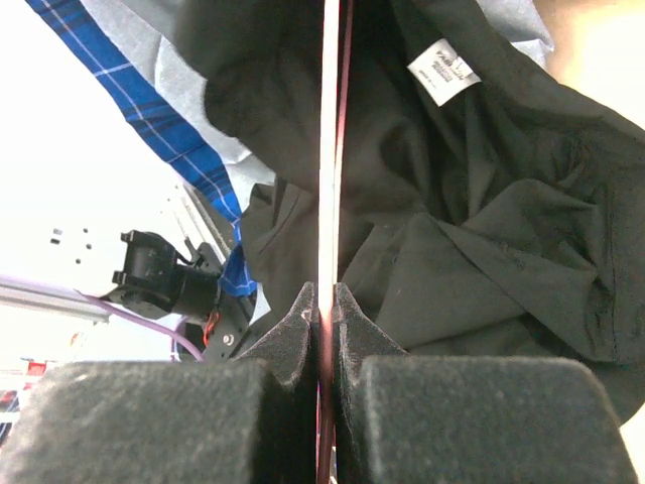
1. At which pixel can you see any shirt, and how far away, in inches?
(484, 232), 8.8 in
